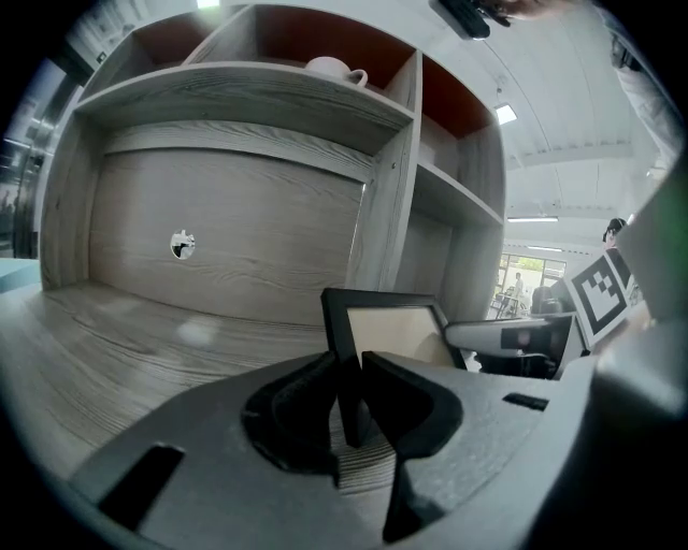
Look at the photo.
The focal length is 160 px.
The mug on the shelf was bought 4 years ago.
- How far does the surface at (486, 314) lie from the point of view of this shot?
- 0.263 m, roughly.
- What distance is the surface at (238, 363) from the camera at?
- 0.151 m or so.
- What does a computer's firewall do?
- Blocks unwanted network traffic
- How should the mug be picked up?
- Gently, by its handle
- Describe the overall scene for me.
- A gripper is holding a dark-framed object in front of a wood-grain shelving unit with several compartments. A mug sits on an upper shelf, and there is a round hole in the back panel. Behind it is a bright room with a white ceiling, lights and people in the distance.
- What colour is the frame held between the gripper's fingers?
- Black
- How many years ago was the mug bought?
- 4 years ago
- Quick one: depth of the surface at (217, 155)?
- That's 0.189 m.
